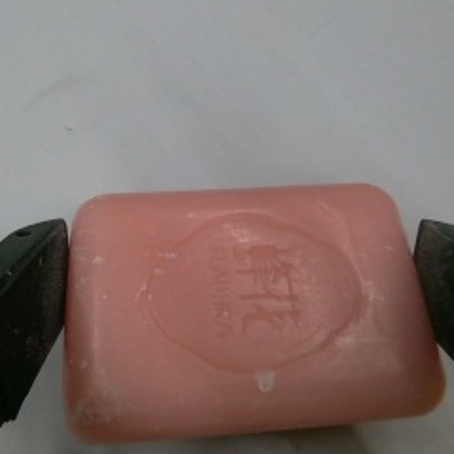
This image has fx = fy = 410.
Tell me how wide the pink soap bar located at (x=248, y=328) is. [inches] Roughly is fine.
2 in

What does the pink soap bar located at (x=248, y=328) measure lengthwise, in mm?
72 mm

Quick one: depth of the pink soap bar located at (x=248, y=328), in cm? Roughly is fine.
8 cm

